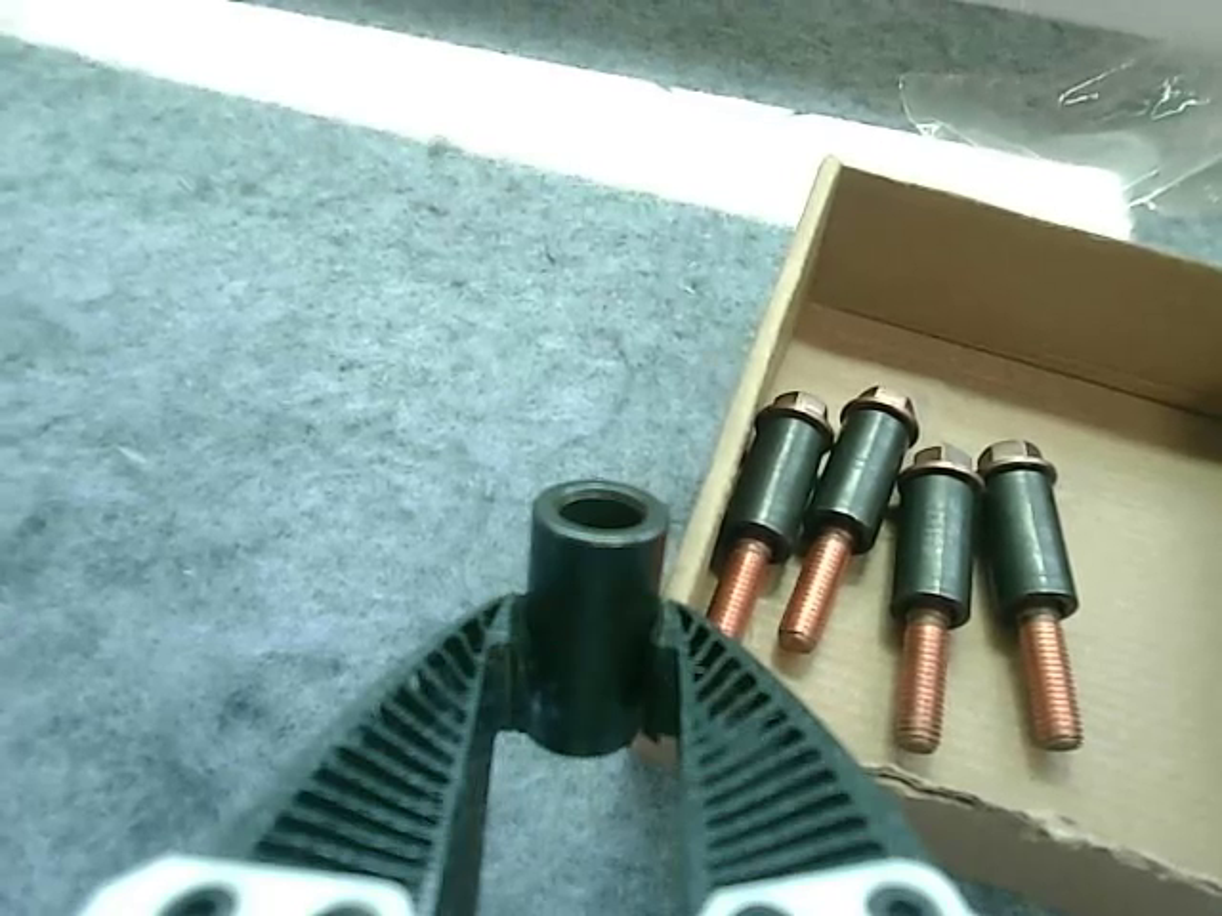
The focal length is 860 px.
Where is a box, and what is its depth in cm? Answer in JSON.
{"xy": [993, 289], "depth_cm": 24.3}
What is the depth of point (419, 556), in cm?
20.7
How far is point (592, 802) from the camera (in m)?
0.180
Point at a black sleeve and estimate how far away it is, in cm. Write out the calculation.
Pixel: (598, 607)
Endpoints: (578, 754), (603, 481)
Apparent size = sqrt((603 - 578)^2 + (754 - 481)^2) = 274 px
Physical size ≈ 3.9 cm
Depth = focal length * physical size / apparent size = 860 * 3.9 / 274 = 12.2 cm
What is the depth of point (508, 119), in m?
0.310
